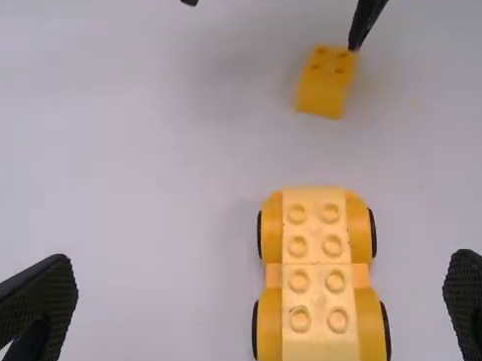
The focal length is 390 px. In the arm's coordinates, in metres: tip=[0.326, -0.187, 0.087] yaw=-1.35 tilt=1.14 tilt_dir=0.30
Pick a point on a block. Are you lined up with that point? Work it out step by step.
Block: at (327, 82)
Where the gripper would land if it went straight down: (298, 341)
Offset right in the picture ~ 0.029 m
Offset up in the picture ~ 0.157 m
Picture right, in the arm's axes = (cos(yaw), sin(yaw)) = (cos(-1.35), sin(-1.35)) = (0.219, -0.976)
Picture up, in the arm's axes = (-sin(yaw), cos(yaw)) = (0.976, 0.219)
Move = offset right * picture right + offset up * picture up = 0.029 * (0.219, -0.976) + 0.157 * (0.976, 0.219) = (0.160, 0.006) m
Goal = tip + move = (0.326, -0.187) + (0.160, 0.006) = (0.486, -0.181) m
Length of the move = sqrt(0.160**2 + 0.006**2) = 0.160 m
Lined up (within 0.02 m)? 0.160 >= 0.02, so no
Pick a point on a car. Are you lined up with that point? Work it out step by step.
Car: at (321, 285)
Where the gripper would land if it went straight down: (298, 341)
Offset right in the picture ~ 0.012 m
Offset up in the picture ~ 0.023 m
Picture right, in the arm's axes = (cos(yaw), sin(yaw)) = (cos(-1.35), sin(-1.35)) = (0.219, -0.976)
Picture up, in the arm's axes = (-sin(yaw), cos(yaw)) = (0.976, 0.219)
Move = offset right * picture right + offset up * picture up = 0.012 * (0.219, -0.976) + 0.023 * (0.976, 0.219) = (0.025, -0.007) m
Goal = tip + move = (0.326, -0.187) + (0.025, -0.007) = (0.351, -0.194) m
Length of the move = sqrt(0.025**2 + (-0.007)**2) = 0.026 m
Lined up (within 0.02 m)? 0.026 >= 0.02, so no
